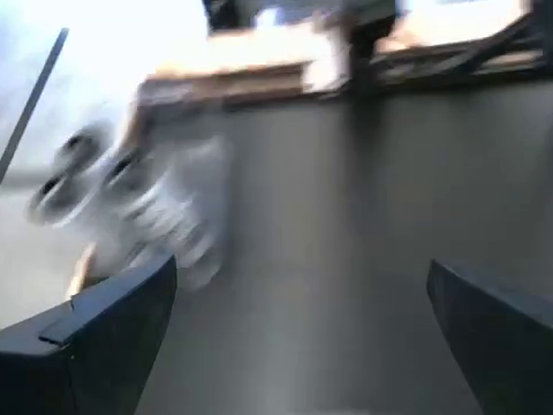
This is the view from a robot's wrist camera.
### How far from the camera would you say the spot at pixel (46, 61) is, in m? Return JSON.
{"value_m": 2.195}

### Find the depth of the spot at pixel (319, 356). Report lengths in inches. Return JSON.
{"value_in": 15.7}

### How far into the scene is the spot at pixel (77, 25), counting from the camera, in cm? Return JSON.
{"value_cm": 233.6}

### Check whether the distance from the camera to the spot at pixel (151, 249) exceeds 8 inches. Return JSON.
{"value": true}

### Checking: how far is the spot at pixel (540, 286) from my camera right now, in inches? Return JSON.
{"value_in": 15.6}

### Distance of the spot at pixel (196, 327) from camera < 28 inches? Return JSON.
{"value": true}

